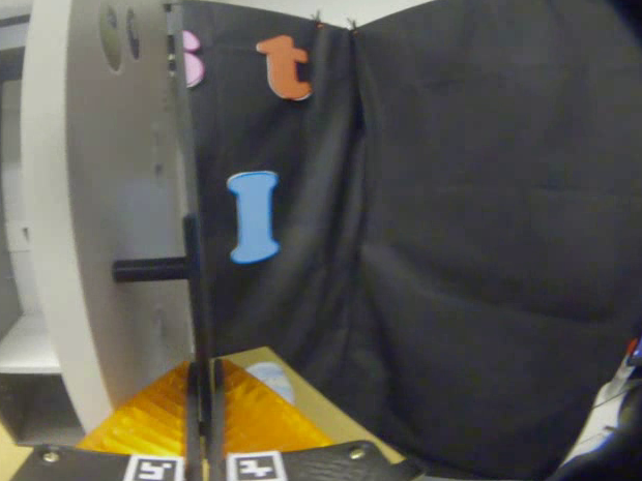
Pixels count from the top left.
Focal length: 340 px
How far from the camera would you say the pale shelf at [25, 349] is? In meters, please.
Around 0.368 meters
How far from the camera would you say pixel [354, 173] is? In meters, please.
Around 1.251 meters
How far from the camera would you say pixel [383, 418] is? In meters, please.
Around 1.245 meters
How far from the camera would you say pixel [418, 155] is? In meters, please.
Around 1.093 meters
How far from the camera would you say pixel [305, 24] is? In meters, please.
Around 1.052 meters
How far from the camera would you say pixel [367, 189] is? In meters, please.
Around 1.287 meters
